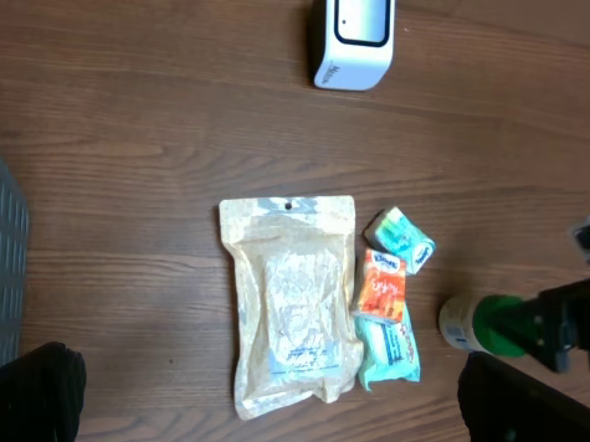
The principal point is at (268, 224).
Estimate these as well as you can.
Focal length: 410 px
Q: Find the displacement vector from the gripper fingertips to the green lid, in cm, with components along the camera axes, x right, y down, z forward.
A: 24.4, 9.2, 33.1
